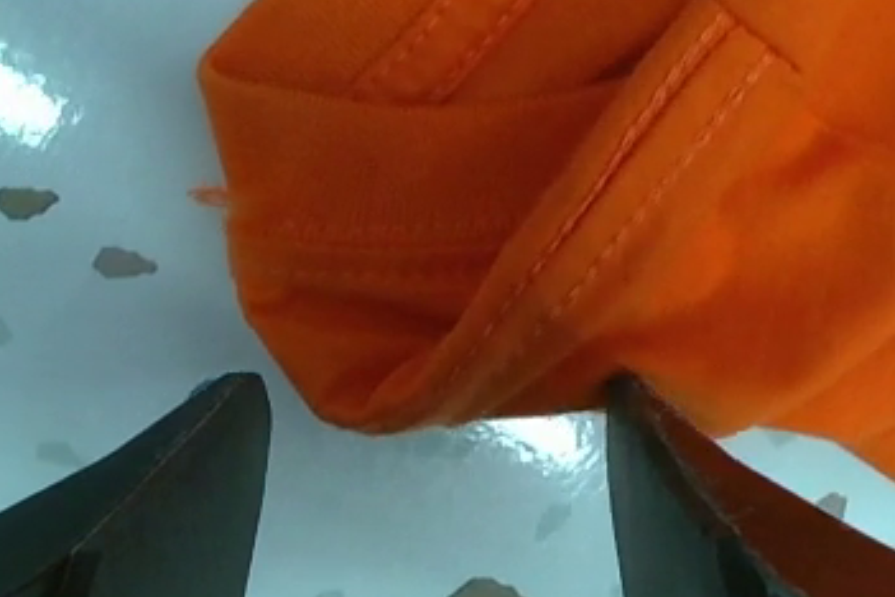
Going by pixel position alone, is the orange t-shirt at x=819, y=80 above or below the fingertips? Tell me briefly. The orange t-shirt at x=819, y=80 appears above the fingertips in the image.
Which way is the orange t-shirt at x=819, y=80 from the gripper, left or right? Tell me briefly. Going by the photo, right.
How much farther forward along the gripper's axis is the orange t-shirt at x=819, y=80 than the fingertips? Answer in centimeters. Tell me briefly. It's 3.1 cm.
